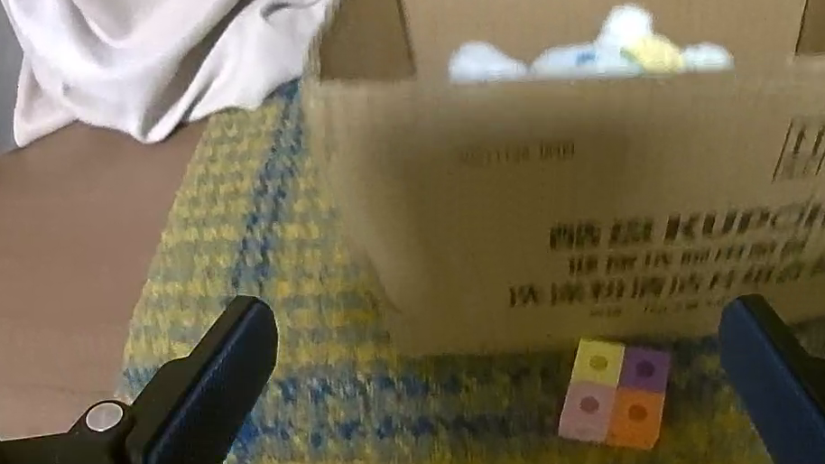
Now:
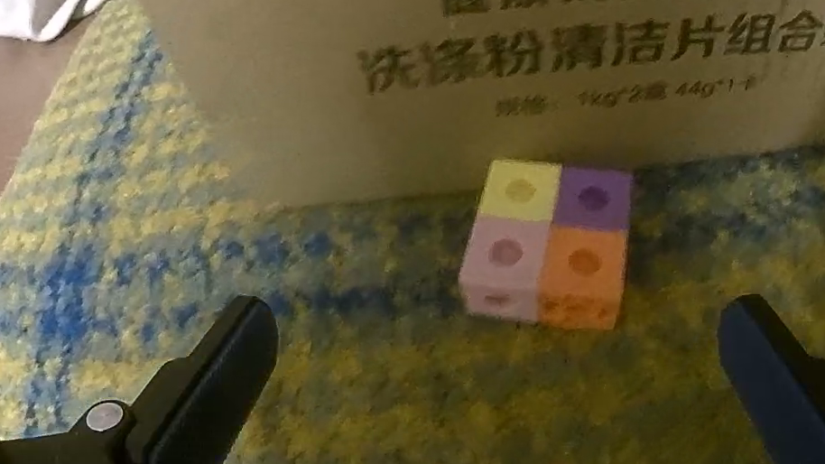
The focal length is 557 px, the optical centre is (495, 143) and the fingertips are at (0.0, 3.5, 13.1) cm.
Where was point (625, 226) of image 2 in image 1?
[664, 388]
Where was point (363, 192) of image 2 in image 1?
[484, 350]
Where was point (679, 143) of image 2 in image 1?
[703, 326]
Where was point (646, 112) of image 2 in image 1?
[684, 314]
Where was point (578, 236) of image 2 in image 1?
[634, 395]
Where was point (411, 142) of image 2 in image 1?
[527, 326]
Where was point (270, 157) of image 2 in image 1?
[427, 331]
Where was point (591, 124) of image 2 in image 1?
[648, 320]
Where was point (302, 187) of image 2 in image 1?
[442, 345]
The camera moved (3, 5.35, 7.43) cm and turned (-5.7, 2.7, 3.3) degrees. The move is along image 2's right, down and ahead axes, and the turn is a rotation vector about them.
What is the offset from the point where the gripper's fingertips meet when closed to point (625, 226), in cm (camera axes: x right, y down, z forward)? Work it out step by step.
Same point in image 1: (664, 388)
Lens distortion: too large to triangulate
Estimated depth ~ 13.8 cm
Right of the camera = (x - centre x) * depth / focal length = (625 - 495) * 13.8 / 557 = 3.2 cm
Down from the camera = (y - centre y) * depth / focal length = (226 - 143) * 13.8 / 557 = 2.1 cm
Offset = (right, down, depth) - fingertips = (3.2, 2.1, 13.8) - (0.0, 3.5, 13.1) = (3.2, -1.4, 0.7) cm
Between the fingers? maybe
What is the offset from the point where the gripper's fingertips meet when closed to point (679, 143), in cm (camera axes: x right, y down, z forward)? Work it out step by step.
Same point in image 1: (703, 326)
Lens distortion: too large to triangulate
Estimated depth ~ 15.9 cm
Right of the camera ~ 5.5 cm
Down from the camera ~ 0.0 cm
Offset = (right, down, depth) - fingertips = (5.5, 0.0, 15.9) - (0.0, 3.5, 13.1) = (5.5, -3.5, 2.8) cm
Between the fingers? no
